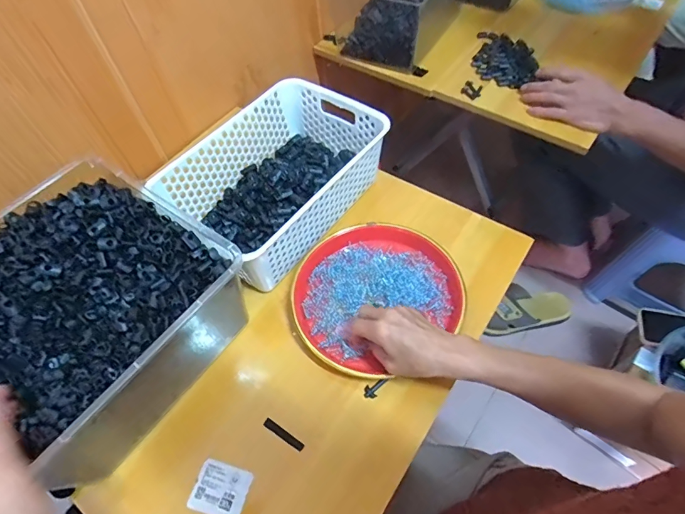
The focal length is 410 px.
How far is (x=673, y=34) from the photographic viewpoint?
3.736ft

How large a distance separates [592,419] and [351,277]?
31.3 cm

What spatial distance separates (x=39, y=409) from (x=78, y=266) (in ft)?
0.501

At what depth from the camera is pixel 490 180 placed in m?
1.131

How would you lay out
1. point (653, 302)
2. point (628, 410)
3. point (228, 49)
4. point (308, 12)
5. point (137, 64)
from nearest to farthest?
point (628, 410)
point (137, 64)
point (228, 49)
point (308, 12)
point (653, 302)

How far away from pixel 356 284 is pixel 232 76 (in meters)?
0.510

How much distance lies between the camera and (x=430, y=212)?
668mm

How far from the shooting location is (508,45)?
855 millimetres

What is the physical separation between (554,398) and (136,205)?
0.509 m

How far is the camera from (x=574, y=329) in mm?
1045

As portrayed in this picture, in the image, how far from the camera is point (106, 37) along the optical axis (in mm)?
570

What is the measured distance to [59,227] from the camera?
476 mm

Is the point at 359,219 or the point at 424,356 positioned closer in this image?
the point at 424,356

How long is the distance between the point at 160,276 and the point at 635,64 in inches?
45.56

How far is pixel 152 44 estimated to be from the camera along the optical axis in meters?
0.631

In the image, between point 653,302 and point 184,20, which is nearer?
point 184,20

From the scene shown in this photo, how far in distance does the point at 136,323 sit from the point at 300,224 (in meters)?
0.221

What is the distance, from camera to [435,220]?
66.9cm

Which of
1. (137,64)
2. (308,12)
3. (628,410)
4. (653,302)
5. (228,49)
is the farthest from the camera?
(653,302)

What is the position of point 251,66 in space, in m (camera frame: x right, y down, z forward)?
(-0.180, -0.376, 0.815)

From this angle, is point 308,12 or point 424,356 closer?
point 424,356

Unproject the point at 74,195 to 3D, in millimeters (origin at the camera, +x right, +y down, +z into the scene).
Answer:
(-329, -75, 509)

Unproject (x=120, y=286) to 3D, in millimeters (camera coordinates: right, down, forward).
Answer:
(-251, 33, 469)
